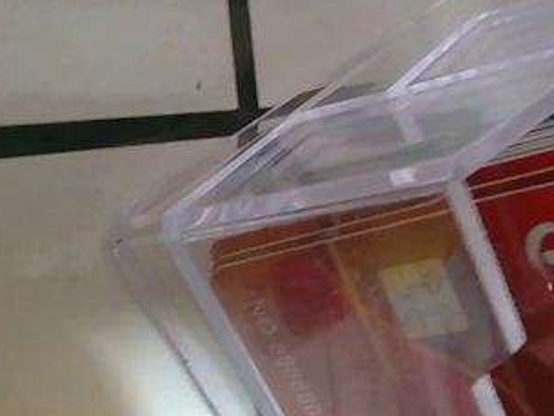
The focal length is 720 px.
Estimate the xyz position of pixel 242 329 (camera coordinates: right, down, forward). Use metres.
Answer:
(-0.005, 0.017, 0.099)

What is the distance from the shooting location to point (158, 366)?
104mm

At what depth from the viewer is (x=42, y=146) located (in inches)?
3.68

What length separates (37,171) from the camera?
3.67 inches

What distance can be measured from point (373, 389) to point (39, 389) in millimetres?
43

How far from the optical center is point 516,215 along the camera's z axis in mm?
77

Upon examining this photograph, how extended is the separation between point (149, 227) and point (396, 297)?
3.7 cm

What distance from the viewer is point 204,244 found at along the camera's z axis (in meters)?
0.106

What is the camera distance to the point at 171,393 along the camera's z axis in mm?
105

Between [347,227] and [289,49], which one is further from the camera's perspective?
[289,49]

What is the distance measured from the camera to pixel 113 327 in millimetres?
100

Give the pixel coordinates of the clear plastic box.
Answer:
(371,180)

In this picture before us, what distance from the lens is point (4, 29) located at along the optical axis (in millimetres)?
90

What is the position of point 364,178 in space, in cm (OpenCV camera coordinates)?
(1.0, -0.3, 8.3)

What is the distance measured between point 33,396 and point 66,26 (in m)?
0.047

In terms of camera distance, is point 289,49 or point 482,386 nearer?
point 482,386

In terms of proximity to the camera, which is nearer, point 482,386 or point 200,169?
point 482,386
